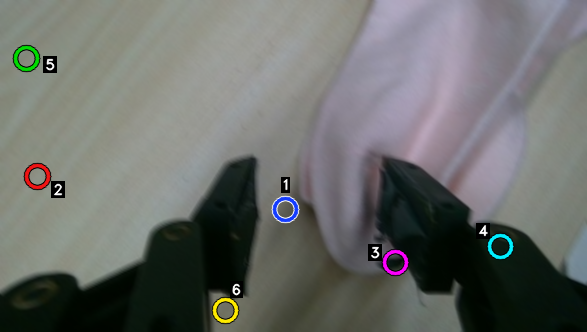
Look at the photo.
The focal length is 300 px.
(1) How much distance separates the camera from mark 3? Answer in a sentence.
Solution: It's about 0.10 m away.
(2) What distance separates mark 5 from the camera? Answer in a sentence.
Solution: Its depth is about 0.15 m.
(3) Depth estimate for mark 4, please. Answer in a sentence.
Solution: Its depth is about 0.06 m.
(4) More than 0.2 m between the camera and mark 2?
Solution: no
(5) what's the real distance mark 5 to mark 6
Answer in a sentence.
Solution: The distance is about 0.16 m.
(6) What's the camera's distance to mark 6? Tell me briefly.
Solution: Estimated at 0.12 m.
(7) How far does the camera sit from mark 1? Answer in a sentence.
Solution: Its depth is about 0.13 m.
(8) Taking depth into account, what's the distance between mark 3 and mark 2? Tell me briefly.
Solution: Roughly 0.16 m in a straight line.
